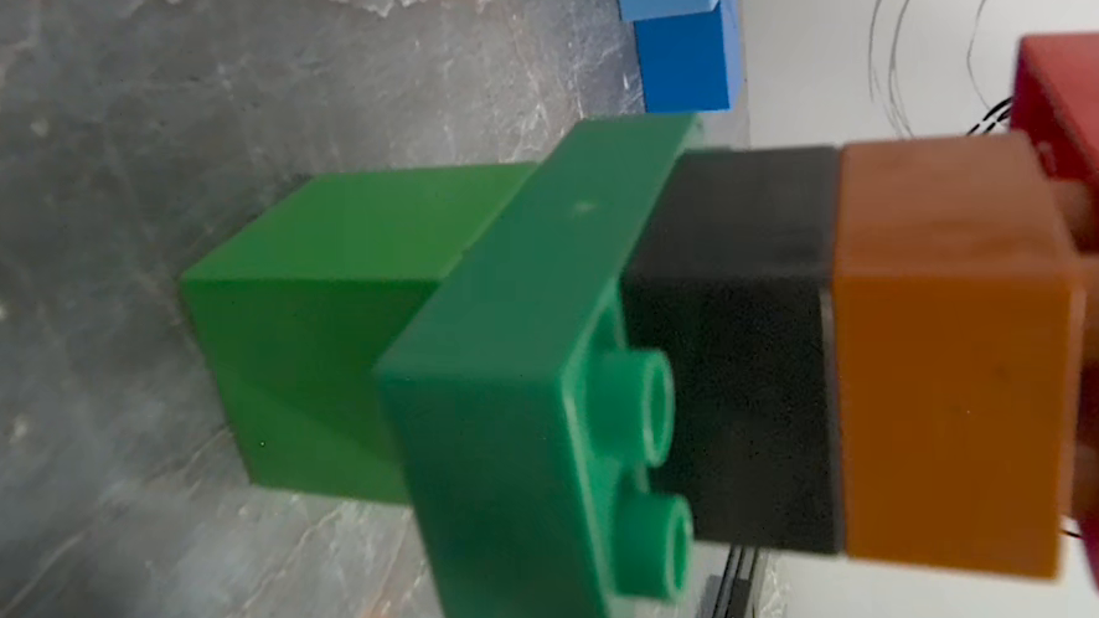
Distance (the green oblong brick at pixel x=505, y=397, the small green brick at pixel x=310, y=344) = 3.9 centimeters
Distance (the black brick at pixel x=736, y=344, the orange brick at pixel x=955, y=371) = 1.9 centimeters
the small green brick at pixel x=310, y=344 camera distance = 10.1 centimeters
